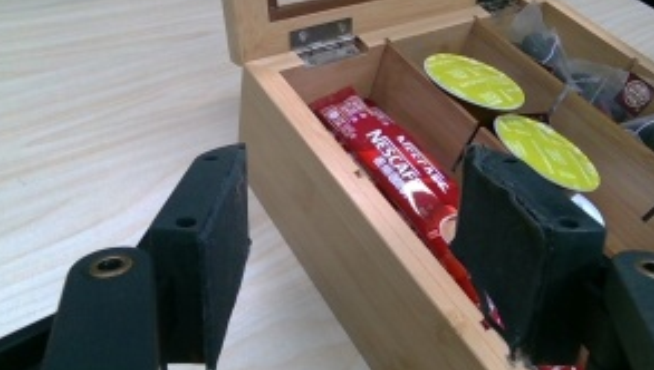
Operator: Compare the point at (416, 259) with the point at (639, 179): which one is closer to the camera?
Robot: The point at (416, 259)
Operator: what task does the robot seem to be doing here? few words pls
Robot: Picking or placing items in a box
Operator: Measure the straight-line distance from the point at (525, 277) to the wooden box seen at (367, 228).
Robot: Around 102 mm
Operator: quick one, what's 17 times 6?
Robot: It's 102
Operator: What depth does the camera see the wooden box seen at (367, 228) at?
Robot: Around 181 mm
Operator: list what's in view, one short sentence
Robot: There's a black gripper, an open wooden box with compartments, red Nescafe sachets, green-topped capsules, clear bags that look like tea bags, and a light wood-grain surface.
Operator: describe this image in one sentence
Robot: A black two-finger gripper is held over an open, divided wooden box containing red Nescafe sachets, green-topped capsules and what look like tea bags, on a light wood-grain surface.
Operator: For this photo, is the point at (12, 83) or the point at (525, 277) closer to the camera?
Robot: The point at (525, 277)
